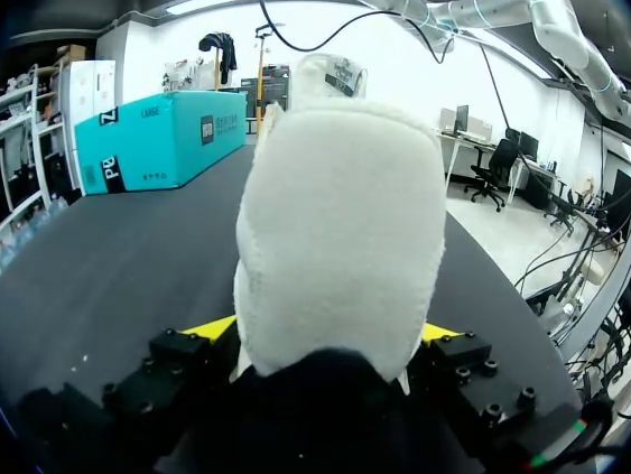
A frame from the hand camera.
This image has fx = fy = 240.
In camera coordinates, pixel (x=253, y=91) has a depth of 2.3 m.
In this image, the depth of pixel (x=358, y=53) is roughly 2.3 m.
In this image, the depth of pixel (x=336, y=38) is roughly 2.2 m.
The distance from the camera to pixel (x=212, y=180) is 0.4 m.
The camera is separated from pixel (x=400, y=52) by 2.2 m.
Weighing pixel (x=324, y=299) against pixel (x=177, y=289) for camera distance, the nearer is pixel (x=324, y=299).
